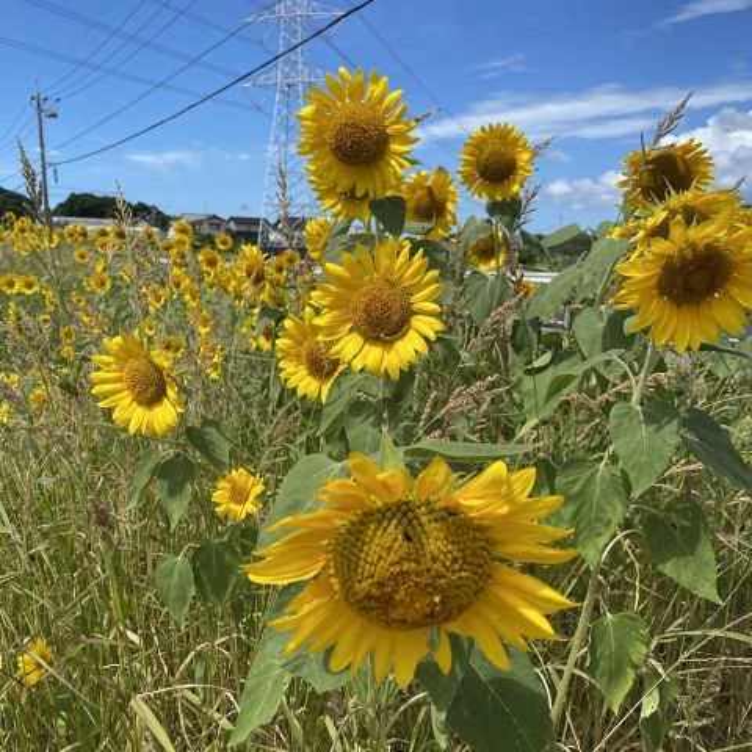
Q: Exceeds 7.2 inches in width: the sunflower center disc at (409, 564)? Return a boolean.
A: False
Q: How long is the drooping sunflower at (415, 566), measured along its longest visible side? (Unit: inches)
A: ~7.6 inches.
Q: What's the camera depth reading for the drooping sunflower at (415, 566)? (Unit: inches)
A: ~25.4 inches.
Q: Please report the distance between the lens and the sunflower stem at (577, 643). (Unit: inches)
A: ~37.7 inches.
